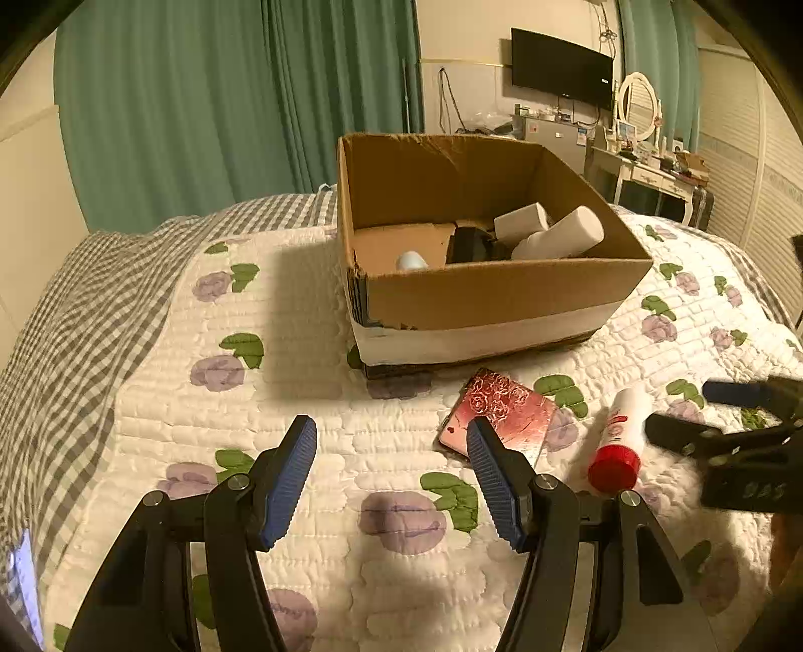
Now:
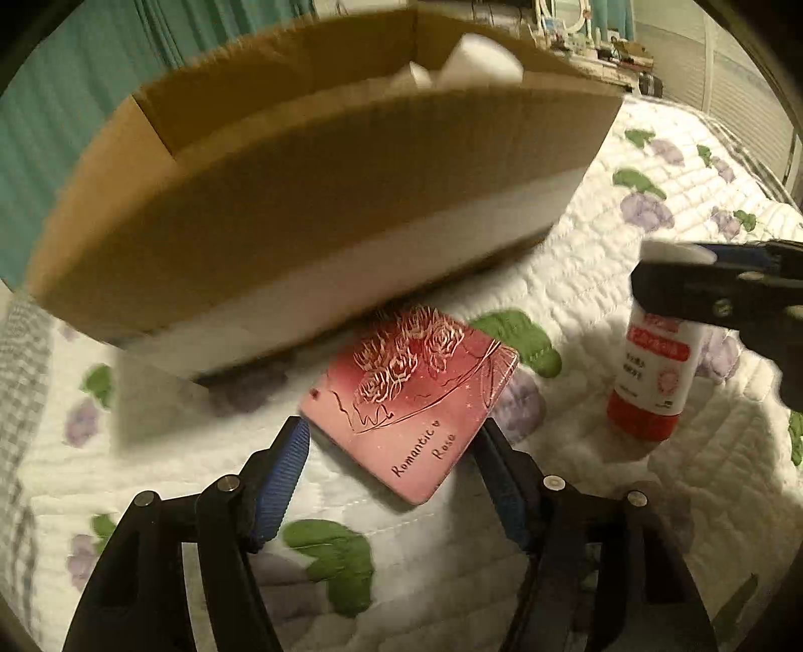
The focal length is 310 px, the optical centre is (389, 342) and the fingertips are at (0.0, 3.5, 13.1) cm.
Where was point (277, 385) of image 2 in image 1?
[424, 387]
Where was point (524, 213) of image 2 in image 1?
[585, 323]
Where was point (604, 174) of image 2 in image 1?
[637, 298]
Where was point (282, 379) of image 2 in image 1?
[428, 385]
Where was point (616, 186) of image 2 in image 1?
[642, 308]
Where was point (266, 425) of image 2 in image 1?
[415, 410]
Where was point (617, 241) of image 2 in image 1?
[633, 346]
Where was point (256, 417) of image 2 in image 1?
[409, 403]
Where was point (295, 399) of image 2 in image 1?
[438, 399]
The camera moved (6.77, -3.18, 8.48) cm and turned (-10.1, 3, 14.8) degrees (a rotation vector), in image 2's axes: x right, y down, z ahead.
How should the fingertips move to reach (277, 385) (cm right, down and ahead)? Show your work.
In image 1: (424, 387)
Lens distortion: small
Without the rotation = (424, 387) rotated by (10.1, -3, -14.8) degrees = (411, 324)
Shift in x = 411 - 277 = 134 px
Pixels from centre = 411 - 389 = 22 px
Depth = (focal length × move right - pixels from centre × move ahead) / shift = (310 × 6.77 - 22 × 8.48) / 134 = (2098.7 - 186.56) / 134 = 1912.14 / 134 = 14.3 cm
Right of the camera ≈ -5.5 cm
Down from the camera ≈ 2.1 cm
From the fingertips = (right, down, depth) - fingertips = (-5.5, 2.1, 14.3) - (0.0, 3.5, 13.1) = (-5.5, -1.4, 1.2) cm
Between the fingers? no
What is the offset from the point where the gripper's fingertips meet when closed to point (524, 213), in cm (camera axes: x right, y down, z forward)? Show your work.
In image 1: (585, 323)
Lens distortion: too large to triangulate
Depth ≈ 11.3 cm
Right of the camera ≈ 5.7 cm
Down from the camera ≈ -5.5 cm
From the fingertips = (right, down, depth) - fingertips = (5.7, -5.5, 11.3) - (0.0, 3.5, 13.1) = (5.7, -9.0, -1.8) cm
Between the fingers? no
